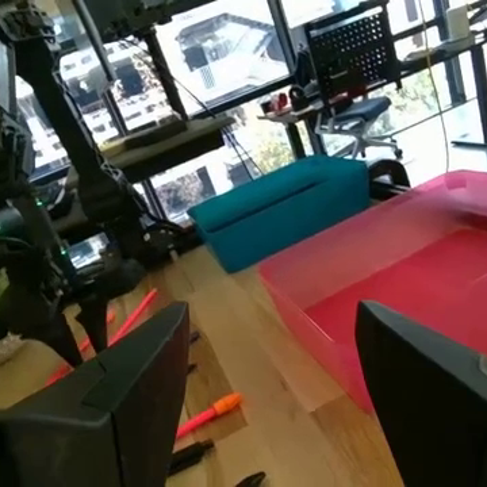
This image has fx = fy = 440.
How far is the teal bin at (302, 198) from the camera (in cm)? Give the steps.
Actual span ~ 25.4 cm
Opposite edges: (207, 243), (366, 166)
Span in pixels = sqrt((366 - 207)**2 + (243 - 166)**2) = 177 px
Distance = focal length * actual span / span in pixels = 440 * 25.4 / 177 = 63.1 cm
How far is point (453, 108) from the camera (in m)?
3.527
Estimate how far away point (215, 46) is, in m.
3.255
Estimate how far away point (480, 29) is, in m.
2.577
